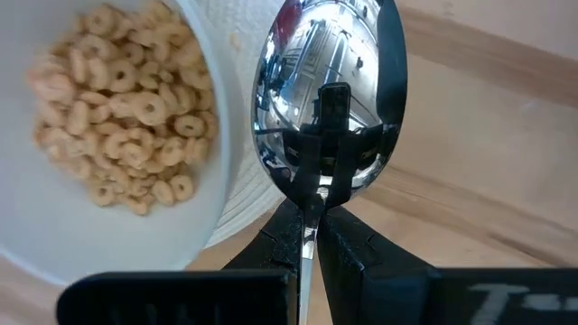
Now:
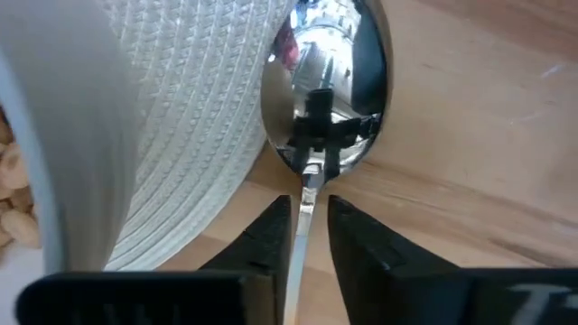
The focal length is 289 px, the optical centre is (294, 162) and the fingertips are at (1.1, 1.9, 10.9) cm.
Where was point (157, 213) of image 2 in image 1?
[239, 194]
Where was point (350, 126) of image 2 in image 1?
[370, 138]
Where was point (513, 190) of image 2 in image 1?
[506, 195]
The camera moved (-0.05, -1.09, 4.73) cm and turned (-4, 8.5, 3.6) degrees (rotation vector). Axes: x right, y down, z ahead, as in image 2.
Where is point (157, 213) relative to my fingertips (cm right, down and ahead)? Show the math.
Same point in image 1: (239, 194)
Lens distortion: small
With the camera's turn undone = (239, 194) rotated by (4, -8.5, -3.6) degrees = (195, 179)
Disparity in x = 195 - 157 = 38 px
Pixels from centre = 195 - 294 = -99 px
Depth = (focal length * move right - pixels from centre * move ahead) / disparity = (289 * (-0.05) - (-99) * 4.73) / 38 = (-14.45 - (-468.27)) / 38 = 453.82 / 38 = 11.9 cm
Right of the camera = (x - centre x) * depth / focal length = (157 - 294) * 11.9 / 289 = -5.6 cm
Down from the camera = (y - centre y) * depth / focal length = (213 - 162) * 11.9 / 289 = 2.1 cm
From the fingertips = (right, down, depth) - fingertips = (-5.6, 2.1, 11.9) - (1.1, 1.9, 10.9) = (-6.7, 0.2, 1.0) cm
Would closing now pinch that exact spot? no
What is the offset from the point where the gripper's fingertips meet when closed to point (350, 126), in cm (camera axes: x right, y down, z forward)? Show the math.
Same point in image 1: (370, 138)
Lens distortion: small, but the parallax is too slight for a reliable depth
Depth ~ 9.1 cm
Right of the camera = (x - centre x) * depth / focal length = (350 - 294) * 9.1 / 289 = 1.8 cm
Down from the camera = (y - centre y) * depth / focal length = (126 - 162) * 9.1 / 289 = -1.1 cm
From the fingertips = (right, down, depth) - fingertips = (1.8, -1.1, 9.1) - (1.1, 1.9, 10.9) = (0.7, -3.0, -1.8) cm
Would closing now pinch that exact spot? no
